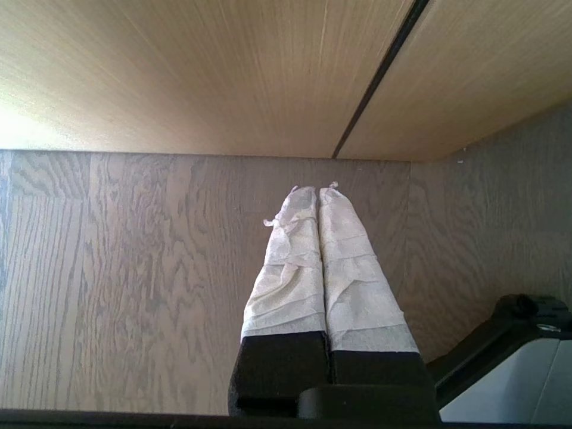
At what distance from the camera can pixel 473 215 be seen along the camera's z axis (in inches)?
24.25

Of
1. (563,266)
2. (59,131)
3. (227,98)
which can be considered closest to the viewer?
(227,98)

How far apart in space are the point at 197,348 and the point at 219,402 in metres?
0.093

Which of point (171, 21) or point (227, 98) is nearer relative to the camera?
point (171, 21)

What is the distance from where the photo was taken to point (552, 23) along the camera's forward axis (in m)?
0.204

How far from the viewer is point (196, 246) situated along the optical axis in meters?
0.617

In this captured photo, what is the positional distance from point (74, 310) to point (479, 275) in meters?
0.652

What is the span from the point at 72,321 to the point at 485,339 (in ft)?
1.958

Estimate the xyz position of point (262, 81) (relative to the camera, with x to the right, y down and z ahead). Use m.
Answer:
(-0.018, -0.103, 0.300)

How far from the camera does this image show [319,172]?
621 millimetres

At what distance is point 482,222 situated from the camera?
0.615m

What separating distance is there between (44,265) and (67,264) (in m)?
0.038

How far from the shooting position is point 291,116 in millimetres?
389

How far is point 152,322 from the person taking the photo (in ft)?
2.008

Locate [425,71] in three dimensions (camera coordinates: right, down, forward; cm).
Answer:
(9.6, -9.9, 26.9)

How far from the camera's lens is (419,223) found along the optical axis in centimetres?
61.6

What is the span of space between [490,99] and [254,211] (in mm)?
380

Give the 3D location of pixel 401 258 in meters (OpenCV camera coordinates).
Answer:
(0.182, 0.071, 0.614)

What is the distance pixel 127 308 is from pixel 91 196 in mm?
193

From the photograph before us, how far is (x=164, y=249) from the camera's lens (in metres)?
0.617

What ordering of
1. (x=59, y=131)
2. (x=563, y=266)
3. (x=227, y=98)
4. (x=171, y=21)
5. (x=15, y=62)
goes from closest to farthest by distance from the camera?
1. (x=171, y=21)
2. (x=15, y=62)
3. (x=227, y=98)
4. (x=59, y=131)
5. (x=563, y=266)

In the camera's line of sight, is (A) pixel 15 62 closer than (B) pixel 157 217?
Yes

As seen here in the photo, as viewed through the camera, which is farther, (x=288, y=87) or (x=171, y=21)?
(x=288, y=87)
